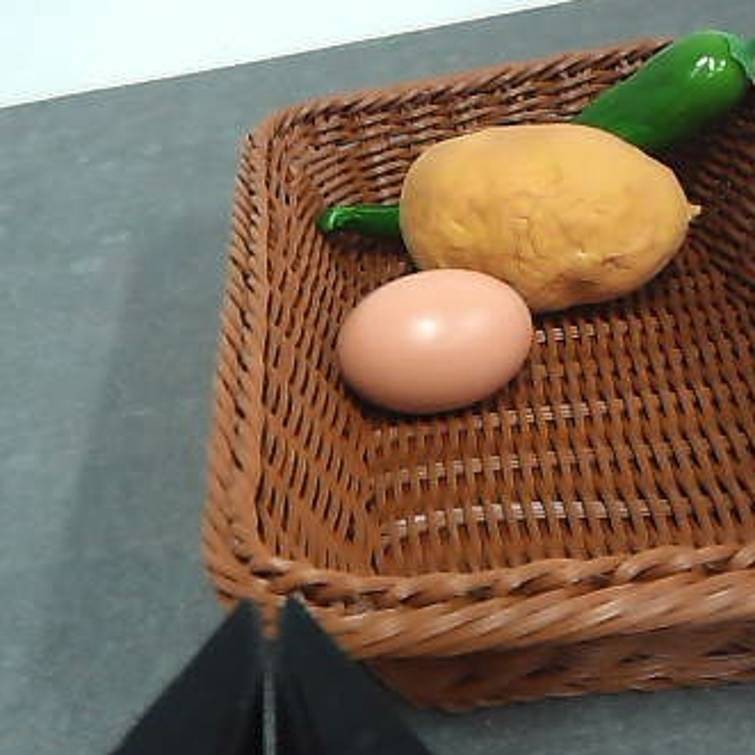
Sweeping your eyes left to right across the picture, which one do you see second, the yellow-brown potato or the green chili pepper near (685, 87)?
the green chili pepper
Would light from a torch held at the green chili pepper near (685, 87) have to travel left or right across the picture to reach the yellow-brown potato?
left
